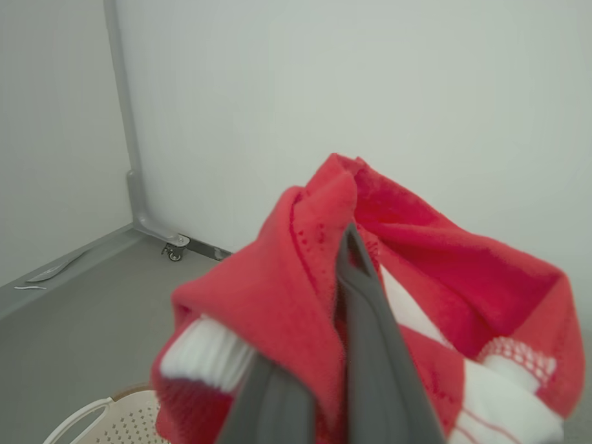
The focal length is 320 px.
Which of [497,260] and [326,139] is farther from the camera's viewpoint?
[326,139]

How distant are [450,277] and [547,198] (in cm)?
56.9

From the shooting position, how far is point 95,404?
45.8 centimetres

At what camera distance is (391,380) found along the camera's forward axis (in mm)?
56

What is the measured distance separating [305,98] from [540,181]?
468mm

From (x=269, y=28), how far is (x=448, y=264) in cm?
67.3

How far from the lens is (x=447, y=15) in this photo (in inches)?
19.36

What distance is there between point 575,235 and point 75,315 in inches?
42.44

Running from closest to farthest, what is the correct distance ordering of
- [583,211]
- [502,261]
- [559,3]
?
[502,261]
[559,3]
[583,211]

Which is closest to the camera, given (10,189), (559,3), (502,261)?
(502,261)

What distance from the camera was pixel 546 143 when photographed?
19.66 inches

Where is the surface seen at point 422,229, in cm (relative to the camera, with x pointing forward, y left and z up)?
(12.2, -5.0, -0.3)

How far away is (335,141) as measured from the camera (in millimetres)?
676

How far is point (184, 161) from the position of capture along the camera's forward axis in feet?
2.95

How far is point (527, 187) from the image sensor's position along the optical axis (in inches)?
21.32

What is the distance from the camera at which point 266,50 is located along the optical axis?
2.180ft

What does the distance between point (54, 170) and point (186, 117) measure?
334 millimetres

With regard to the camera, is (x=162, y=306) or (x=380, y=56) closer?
(x=380, y=56)

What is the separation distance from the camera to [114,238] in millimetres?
991

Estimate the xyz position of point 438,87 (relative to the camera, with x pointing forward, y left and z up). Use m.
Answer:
(0.543, -0.250, 0.236)

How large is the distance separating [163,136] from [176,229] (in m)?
0.29

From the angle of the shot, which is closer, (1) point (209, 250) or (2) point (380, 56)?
(2) point (380, 56)

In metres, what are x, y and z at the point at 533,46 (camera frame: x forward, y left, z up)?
(0.454, -0.361, 0.268)
